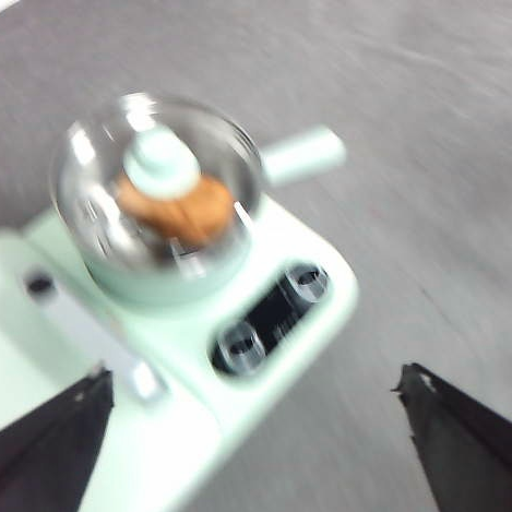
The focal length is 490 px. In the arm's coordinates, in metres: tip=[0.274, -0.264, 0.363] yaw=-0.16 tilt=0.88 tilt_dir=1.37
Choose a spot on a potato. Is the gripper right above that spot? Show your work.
Potato: pixel (174, 207)
Going straight down, the gripper lands at: (245, 498)
Gap right in the image ≈ -0.054 m
Gap up in the image ≈ 0.178 m
Image right, in the arm's axes = (cos(yaw), sin(yaw)) = (cos(-0.16), sin(-0.16)) = (0.987, -0.159)
Image up, in the arm's axes = (-sin(yaw), cos(yaw)) = (0.159, 0.987)
Move = gap right * image right + gap up * image up = -0.054 * (0.987, -0.159) + 0.178 * (0.159, 0.987) = (-0.025, 0.184) m
Target = tip + move = (0.274, -0.264) + (-0.025, 0.184) = (0.249, -0.080) m
Length of the move = sqrt((-0.025)^2 + 0.184^2) = 0.186 m
Lined up (within 0.02 m)? 0.186 >= 0.02, so no
